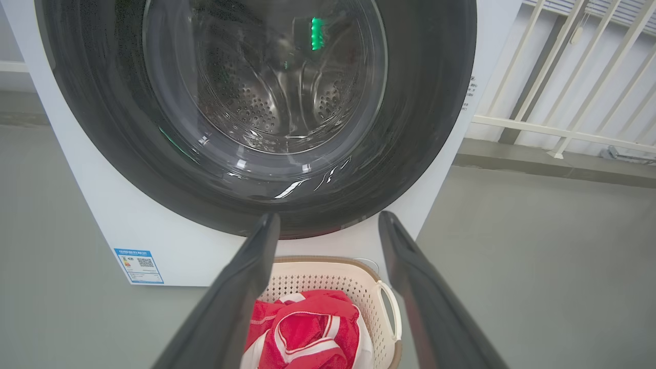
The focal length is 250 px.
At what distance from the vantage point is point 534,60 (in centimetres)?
109.5

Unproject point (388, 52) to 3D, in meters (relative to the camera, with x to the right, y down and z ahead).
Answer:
(0.067, -0.141, 0.277)

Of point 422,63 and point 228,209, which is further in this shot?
point 228,209

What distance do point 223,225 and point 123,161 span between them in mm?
153

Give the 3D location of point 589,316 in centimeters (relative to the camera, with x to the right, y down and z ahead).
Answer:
(63.5, 33.9, 56.6)

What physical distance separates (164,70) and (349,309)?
435mm

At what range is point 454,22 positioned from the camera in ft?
0.802

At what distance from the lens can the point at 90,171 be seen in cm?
34.0

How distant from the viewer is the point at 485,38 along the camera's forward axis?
0.293m

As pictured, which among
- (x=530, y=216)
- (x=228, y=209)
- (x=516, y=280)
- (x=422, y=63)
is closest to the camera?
(x=422, y=63)

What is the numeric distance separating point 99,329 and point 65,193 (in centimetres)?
43.7

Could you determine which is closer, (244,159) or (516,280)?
(244,159)

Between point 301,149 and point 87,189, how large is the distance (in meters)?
0.324

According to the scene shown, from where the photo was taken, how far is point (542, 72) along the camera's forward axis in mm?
1074

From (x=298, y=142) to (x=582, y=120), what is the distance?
1550mm

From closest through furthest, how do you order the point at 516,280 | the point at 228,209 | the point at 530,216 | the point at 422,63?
the point at 422,63 < the point at 228,209 < the point at 516,280 < the point at 530,216

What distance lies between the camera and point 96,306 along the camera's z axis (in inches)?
18.10

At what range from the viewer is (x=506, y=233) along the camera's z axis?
805 millimetres

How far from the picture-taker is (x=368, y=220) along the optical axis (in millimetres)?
436

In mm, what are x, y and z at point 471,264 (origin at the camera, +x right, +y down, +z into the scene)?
(392, 238, 674)

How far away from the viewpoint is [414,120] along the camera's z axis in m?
0.304

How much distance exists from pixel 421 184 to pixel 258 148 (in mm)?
263

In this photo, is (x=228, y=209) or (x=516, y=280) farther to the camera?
(x=516, y=280)
